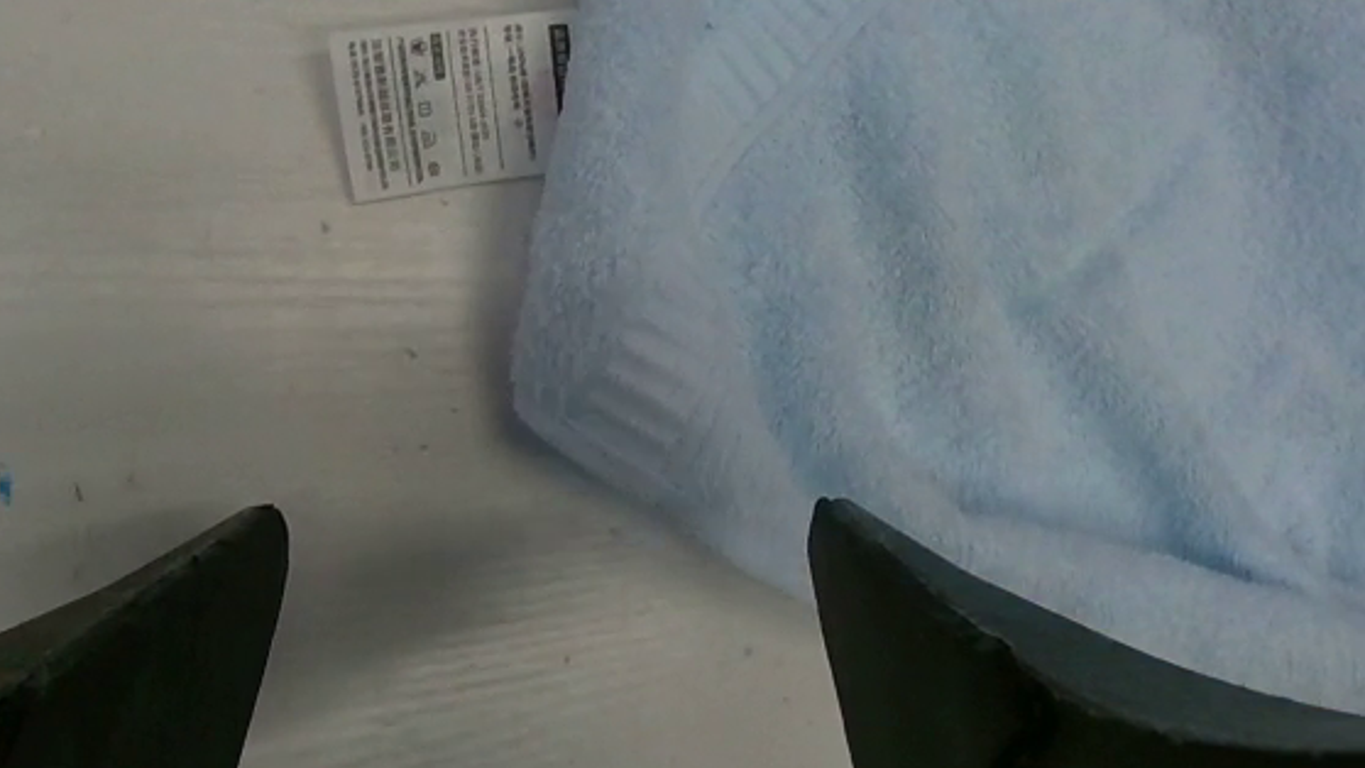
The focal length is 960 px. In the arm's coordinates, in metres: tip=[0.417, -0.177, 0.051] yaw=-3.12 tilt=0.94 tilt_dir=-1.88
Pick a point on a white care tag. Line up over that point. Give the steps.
White care tag: at (448, 103)
Where the gripper would land: (473, 493)
Offset right in the image ≈ -0.005 m
Offset up in the image ≈ 0.075 m
Image right, in the arm's axes = (cos(yaw), sin(yaw)) = (cos(-3.12), sin(-3.12)) = (-1.000, -0.022)
Image up, in the arm's axes = (-sin(yaw), cos(yaw)) = (0.022, -1.000)
Move = offset right · image right + offset up · image up = -0.005 · (-1.000, -0.022) + 0.075 · (0.022, -1.000) = (0.007, -0.075) m
Target = tip + move = (0.417, -0.177) + (0.007, -0.075) = (0.424, -0.252) m
Length of the move = √(0.007² + (-0.075)²) = 0.075 m
Already lined up (within 0.02 m)? 0.075 ≥ 0.02, so no
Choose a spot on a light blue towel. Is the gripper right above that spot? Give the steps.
Light blue towel: at (955, 218)
Where the gripper would land: (473, 493)
Offset right in the image ≈ 0.124 m
Offset up in the image ≈ 0.063 m
Image right, in the arm's axes = (cos(yaw), sin(yaw)) = (cos(-3.12), sin(-3.12)) = (-1.000, -0.022)
Image up, in the arm's axes = (-sin(yaw), cos(yaw)) = (0.022, -1.000)
Move = offset right · image right + offset up · image up = 0.124 · (-1.000, -0.022) + 0.063 · (0.022, -1.000) = (-0.123, -0.066) m
Target = tip + move = (0.417, -0.177) + (-0.123, -0.066) = (0.294, -0.243) m
Length of the move = √((-0.123)² + (-0.066)²) = 0.140 m
Lined up (within 0.02 m)? 0.140 ≥ 0.02, so no
